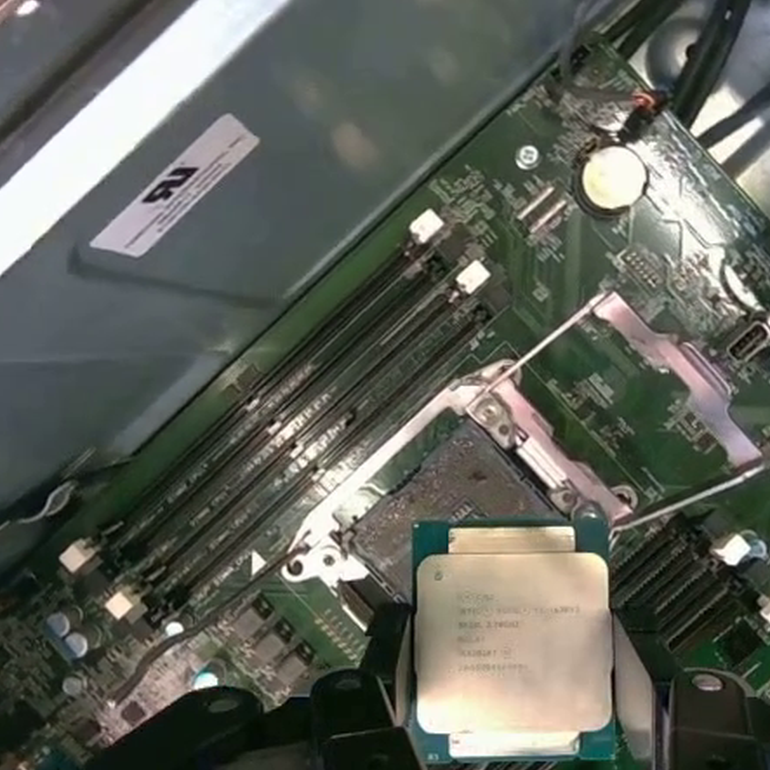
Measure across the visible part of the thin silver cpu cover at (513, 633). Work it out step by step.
Actual size ≈ 3.7 cm
Opposite edges: (512, 555), (515, 731)
Size in the image = √((515 − 512)² + (731 − 555)²) = 176 px
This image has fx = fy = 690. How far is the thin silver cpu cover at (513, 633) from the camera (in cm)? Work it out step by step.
Depth = focal length × actual size / size in the image = 690 × 3.7 / 176 = 14.5 cm
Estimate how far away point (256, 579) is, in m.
0.224
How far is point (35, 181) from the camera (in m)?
0.074
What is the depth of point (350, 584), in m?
0.224
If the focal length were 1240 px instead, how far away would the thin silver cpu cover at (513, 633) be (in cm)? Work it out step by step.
Depth = focal length × actual size / size in the image = 1240 × 3.7 / 176 = 26.1 cm
